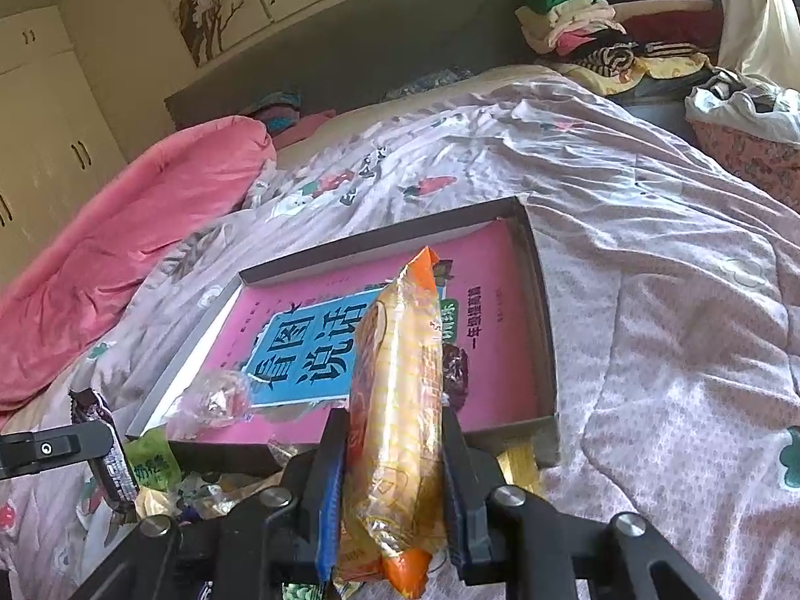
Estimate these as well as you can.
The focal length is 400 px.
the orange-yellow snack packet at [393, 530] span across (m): 0.023
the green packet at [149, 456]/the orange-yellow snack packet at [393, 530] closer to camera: orange-yellow snack packet
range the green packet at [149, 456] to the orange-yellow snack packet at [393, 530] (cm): 22.7
